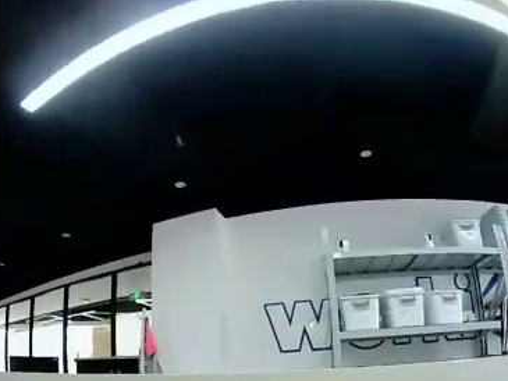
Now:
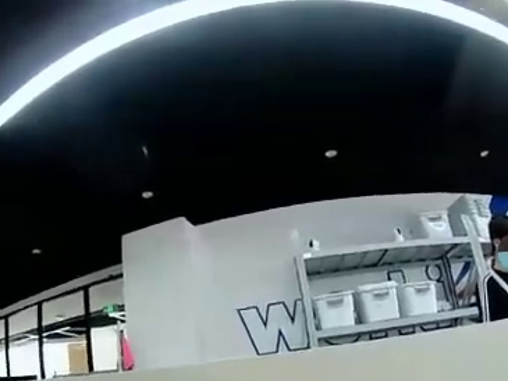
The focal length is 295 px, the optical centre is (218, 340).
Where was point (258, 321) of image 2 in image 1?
[283, 318]
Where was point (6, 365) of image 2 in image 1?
[29, 344]
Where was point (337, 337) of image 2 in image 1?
[360, 339]
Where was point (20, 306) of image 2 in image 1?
[46, 288]
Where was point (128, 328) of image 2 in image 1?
[153, 316]
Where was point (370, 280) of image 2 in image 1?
[398, 284]
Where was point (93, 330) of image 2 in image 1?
[119, 315]
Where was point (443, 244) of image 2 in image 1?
[473, 253]
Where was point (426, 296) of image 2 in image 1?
[452, 305]
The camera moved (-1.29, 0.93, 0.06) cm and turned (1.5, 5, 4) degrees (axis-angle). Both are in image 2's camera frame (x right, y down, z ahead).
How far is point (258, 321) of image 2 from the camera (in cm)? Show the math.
Same point in image 1: (283, 318)
Lens distortion: small
With the camera's turn undone = (283, 318) rotated by (-1.5, -5, -4) degrees = (255, 323)
Parallax in x = 255 - 258 = -3 px, too small to triangulate
Estimated depth ≈ 261.8 cm
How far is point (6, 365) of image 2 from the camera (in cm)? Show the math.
Same point in image 1: (29, 344)
Lens distortion: too large to triangulate
Estimated depth ≈ 389.4 cm
